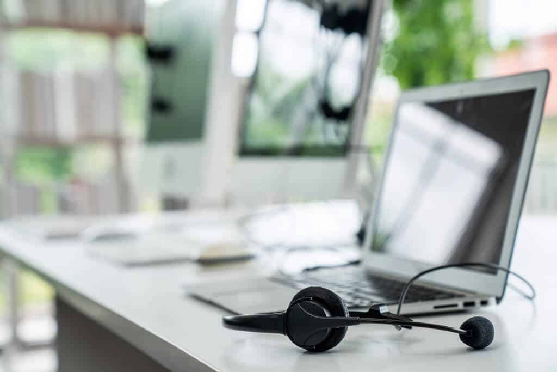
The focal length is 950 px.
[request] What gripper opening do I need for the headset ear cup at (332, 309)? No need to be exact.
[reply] 0.05 m.
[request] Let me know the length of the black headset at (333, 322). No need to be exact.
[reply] 0.23 m.
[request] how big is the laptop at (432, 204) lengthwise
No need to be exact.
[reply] 0.42 m.
